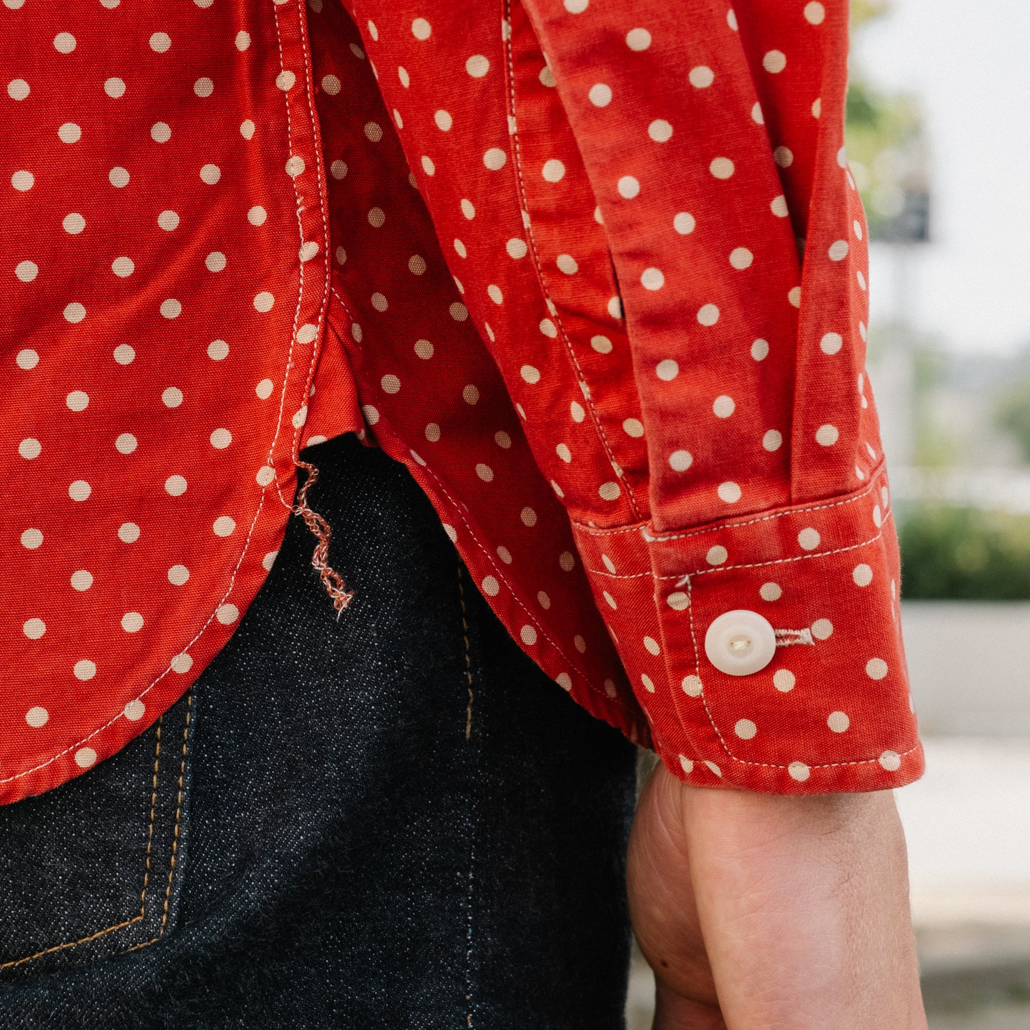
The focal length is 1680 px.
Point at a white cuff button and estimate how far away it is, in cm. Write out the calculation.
Pixel: (740, 643)
Opposite edges: (705, 646), (775, 640)
Apparent size = √((775 − 705)² + (646 − 640)²) = 70 px
Physical size ≈ 2.0 cm
Distance from the camera = focal length × physical size / apparent size = 1680 × 2.0 / 70 = 48.0 cm
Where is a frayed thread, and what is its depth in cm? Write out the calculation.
Pixel: (323, 540)
Opposite edges: (298, 459), (341, 614)
Apparent size = √((341 − 298)² + (614 − 459)²) = 161 px
Physical size ≈ 4.9 cm
Distance from the camera = focal length × physical size / apparent size = 1680 × 4.9 / 161 = 51.1 cm
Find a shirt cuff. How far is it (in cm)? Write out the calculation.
Pixel: (808, 657)
Opposite edges: (577, 525), (920, 747)
Apparent size = √((920 − 577)² + (747 − 525)²) = 409 px
Physical size ≈ 11.6 cm
Distance from the camera = focal length × physical size / apparent size = 1680 × 11.6 / 409 = 47.6 cm
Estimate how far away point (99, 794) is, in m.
0.513
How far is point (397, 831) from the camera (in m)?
0.541
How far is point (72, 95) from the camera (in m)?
0.502
